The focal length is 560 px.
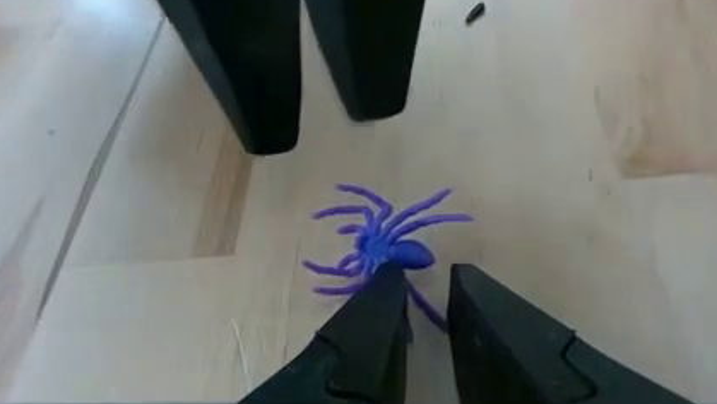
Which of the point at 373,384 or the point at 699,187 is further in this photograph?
the point at 699,187

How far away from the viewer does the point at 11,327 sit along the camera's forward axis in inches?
5.00

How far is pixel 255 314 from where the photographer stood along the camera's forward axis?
0.117 m

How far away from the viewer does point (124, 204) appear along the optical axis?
0.144 metres

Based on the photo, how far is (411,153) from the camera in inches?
5.37

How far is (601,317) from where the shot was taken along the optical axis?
103 millimetres

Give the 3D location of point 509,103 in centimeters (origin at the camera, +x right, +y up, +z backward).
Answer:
(3.9, 2.5, -14.0)

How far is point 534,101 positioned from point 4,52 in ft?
0.600

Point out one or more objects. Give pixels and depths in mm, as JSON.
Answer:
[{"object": "purple spider", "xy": [384, 238], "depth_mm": 120}]

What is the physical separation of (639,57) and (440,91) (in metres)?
0.053

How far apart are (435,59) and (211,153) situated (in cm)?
6.7

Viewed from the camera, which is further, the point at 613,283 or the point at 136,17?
the point at 136,17

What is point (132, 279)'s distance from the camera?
0.129m

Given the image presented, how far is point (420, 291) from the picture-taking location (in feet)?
0.372

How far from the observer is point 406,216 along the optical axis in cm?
12.5

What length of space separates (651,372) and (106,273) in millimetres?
117

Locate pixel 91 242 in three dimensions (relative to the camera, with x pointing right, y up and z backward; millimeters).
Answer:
(-65, -10, -138)

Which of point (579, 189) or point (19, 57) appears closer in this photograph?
point (579, 189)
